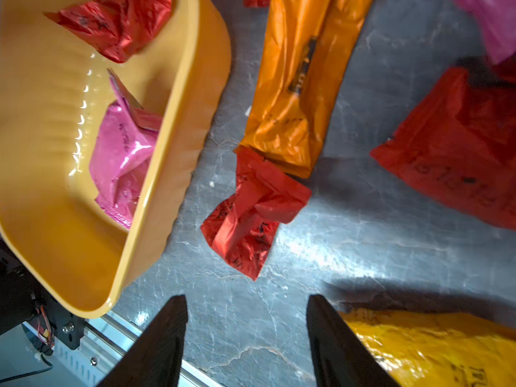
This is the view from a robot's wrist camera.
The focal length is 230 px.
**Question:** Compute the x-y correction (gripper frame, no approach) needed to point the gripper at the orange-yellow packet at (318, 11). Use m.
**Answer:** Move the gripper 0.037 m right and 0.108 m up.

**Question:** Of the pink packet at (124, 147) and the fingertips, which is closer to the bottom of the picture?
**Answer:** The fingertips are nearer the bottom of the picture than the pink packet at (124, 147).

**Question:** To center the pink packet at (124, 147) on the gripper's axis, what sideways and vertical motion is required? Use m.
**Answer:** To line the gripper up with the pink packet at (124, 147) in its own frame, it should move 0.083 m left and 0.037 m up.

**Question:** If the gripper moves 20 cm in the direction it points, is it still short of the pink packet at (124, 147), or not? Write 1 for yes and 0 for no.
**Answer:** 0

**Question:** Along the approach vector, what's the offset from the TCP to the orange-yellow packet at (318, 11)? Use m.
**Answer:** Still 0.076 m.

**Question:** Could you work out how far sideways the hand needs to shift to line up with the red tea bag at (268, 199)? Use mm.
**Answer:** From here, 14 mm right.

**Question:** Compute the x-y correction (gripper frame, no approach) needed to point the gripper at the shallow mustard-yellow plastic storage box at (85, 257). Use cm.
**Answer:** It's 14.7 cm left and 6.5 cm down.

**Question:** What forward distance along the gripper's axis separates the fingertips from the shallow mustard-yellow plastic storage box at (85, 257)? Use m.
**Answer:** About 0.096 m, forward only.

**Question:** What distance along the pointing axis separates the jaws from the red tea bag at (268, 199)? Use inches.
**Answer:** Roughly 2.1 in.

